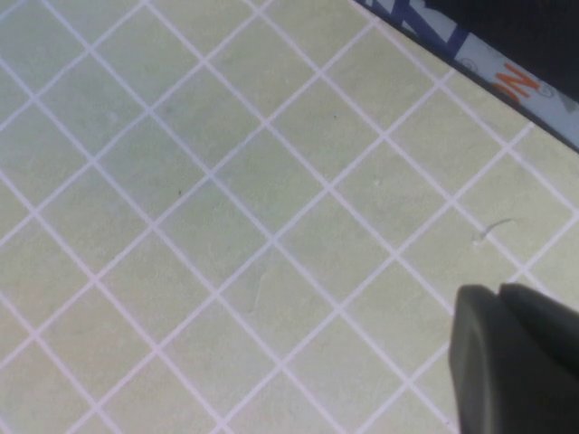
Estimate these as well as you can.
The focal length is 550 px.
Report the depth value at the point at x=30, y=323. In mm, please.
275 millimetres.
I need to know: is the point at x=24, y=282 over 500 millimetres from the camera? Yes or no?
No.
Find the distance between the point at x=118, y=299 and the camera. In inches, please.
10.8 inches.
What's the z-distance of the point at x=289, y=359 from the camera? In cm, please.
26.8 centimetres.
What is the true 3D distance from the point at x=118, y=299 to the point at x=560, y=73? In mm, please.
231 millimetres.
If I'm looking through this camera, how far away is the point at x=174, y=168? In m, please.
0.283 metres.
